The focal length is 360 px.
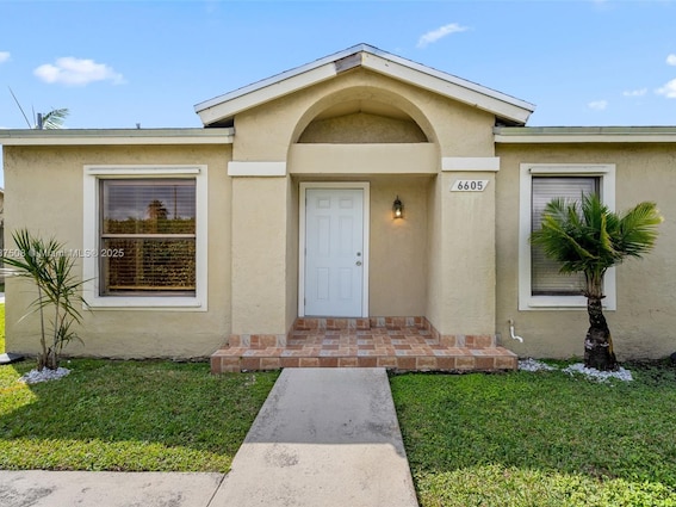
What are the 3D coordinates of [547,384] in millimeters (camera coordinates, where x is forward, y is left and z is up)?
(4622, -2805, -1748)

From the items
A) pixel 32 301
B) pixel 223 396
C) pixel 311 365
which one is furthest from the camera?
pixel 32 301

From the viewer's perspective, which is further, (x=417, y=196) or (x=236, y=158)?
(x=417, y=196)

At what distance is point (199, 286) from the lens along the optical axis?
599 centimetres

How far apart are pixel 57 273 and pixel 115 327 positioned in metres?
1.33

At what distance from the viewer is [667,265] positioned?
564 centimetres

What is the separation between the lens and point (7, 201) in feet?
20.1

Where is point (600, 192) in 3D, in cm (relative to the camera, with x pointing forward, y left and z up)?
(571, -436, 101)

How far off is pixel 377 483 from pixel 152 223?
17.9ft

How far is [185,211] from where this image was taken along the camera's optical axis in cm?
620

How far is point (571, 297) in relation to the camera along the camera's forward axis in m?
5.75

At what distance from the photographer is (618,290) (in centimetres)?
570

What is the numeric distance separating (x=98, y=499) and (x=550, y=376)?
5.31 meters

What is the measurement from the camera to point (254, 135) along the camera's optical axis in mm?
5721

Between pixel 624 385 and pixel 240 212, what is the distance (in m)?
5.98

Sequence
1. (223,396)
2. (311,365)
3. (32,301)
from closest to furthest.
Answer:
(223,396) < (311,365) < (32,301)

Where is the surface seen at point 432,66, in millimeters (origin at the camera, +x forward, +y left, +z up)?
(5414, -1457, 2883)

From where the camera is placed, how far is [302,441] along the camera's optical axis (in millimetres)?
3377

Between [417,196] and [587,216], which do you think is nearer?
[587,216]

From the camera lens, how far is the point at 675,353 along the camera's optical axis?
5.45 m

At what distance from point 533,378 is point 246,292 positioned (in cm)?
440

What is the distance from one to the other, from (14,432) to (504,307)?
6398mm

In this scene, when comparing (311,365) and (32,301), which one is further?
(32,301)
